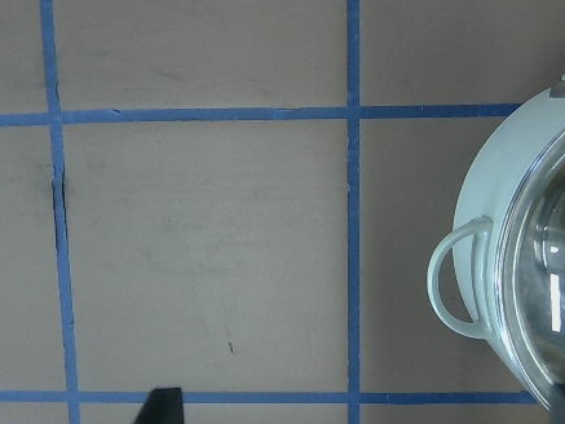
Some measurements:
Query: Where in the image can you see a pot? Format: JSON
Result: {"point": [502, 211]}
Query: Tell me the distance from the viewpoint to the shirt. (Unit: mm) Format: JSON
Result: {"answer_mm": null}
Query: From the camera's point of view, is the spot at (336,27) or the spot at (522,348) farther away? Format: JSON
Result: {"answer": "spot at (336,27)"}
